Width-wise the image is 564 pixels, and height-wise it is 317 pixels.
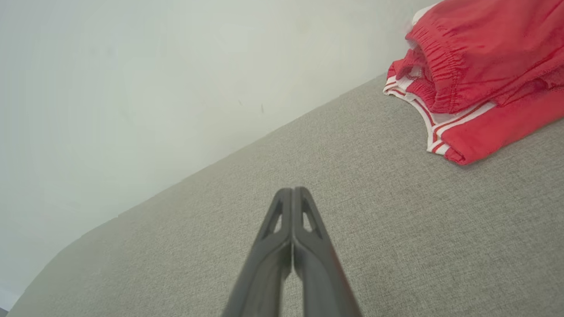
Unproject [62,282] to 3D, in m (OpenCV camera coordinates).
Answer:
(-0.327, 0.185, 0.416)

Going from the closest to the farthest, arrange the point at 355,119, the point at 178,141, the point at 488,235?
the point at 488,235, the point at 355,119, the point at 178,141

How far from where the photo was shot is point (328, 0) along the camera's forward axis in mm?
531

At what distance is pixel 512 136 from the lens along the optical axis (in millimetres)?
192

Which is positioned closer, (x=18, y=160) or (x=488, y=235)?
(x=488, y=235)

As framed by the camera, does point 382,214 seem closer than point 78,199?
Yes

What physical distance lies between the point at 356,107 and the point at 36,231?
977 mm

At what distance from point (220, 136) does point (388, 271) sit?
552mm

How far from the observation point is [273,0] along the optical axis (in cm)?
53.6

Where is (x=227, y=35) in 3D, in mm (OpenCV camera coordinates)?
(-101, -230, 568)

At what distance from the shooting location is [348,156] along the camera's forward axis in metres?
0.286

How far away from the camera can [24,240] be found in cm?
85.4

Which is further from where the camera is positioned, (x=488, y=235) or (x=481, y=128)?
(x=481, y=128)

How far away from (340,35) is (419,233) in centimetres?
47.1

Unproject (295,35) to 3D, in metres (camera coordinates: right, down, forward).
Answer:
(0.026, -0.232, 0.562)

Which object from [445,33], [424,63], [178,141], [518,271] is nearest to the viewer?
[518,271]

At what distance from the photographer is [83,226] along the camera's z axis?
2.679 ft

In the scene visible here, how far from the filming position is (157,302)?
0.864 feet

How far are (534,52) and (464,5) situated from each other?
0.081 m

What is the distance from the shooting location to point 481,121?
0.680 ft

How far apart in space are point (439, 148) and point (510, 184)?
59 mm

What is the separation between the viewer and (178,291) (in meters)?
0.259

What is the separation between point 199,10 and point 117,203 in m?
0.532
